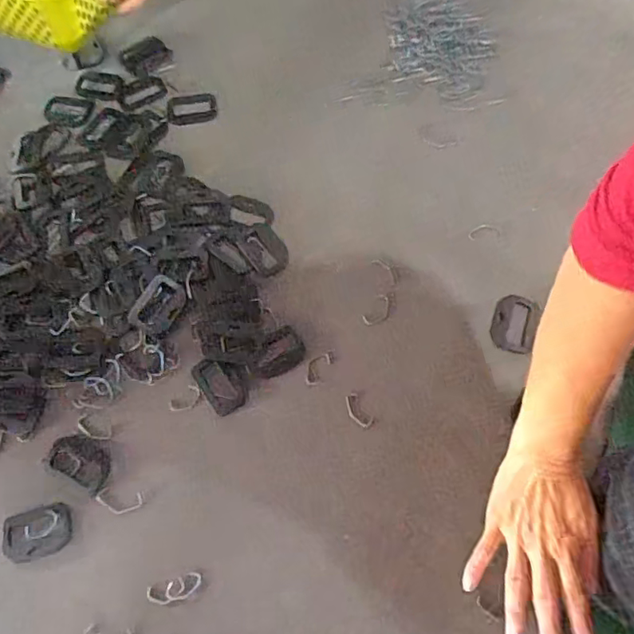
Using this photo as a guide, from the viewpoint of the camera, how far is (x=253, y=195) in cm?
62.0

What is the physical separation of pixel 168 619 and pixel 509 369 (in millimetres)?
388

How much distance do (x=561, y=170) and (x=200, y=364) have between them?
18.46 inches

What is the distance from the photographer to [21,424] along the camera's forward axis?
51.7 centimetres

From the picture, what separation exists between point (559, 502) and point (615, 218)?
247 millimetres

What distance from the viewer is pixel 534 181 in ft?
2.091

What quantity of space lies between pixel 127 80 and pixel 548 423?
0.611 m

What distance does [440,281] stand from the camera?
1.957 ft

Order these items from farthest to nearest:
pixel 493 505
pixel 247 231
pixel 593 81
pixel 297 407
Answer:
pixel 593 81
pixel 247 231
pixel 297 407
pixel 493 505

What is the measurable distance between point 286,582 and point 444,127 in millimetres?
535

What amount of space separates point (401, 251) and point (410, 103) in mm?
208

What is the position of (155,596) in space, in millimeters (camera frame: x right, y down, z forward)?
(-141, 242, 475)

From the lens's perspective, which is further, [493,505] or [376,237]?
[376,237]

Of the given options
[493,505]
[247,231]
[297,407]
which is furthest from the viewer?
[247,231]

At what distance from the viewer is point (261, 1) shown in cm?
75.5

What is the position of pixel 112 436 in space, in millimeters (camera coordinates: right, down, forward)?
(-198, 115, 522)

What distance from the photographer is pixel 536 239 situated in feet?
1.991

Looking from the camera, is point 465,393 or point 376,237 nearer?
point 465,393

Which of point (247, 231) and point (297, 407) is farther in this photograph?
point (247, 231)

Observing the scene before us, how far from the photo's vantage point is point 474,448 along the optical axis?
52.4 cm

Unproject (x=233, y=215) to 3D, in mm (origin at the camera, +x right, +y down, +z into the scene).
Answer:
(-95, -115, 607)

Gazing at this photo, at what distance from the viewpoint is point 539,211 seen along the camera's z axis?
0.622 meters

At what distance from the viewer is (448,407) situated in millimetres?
543
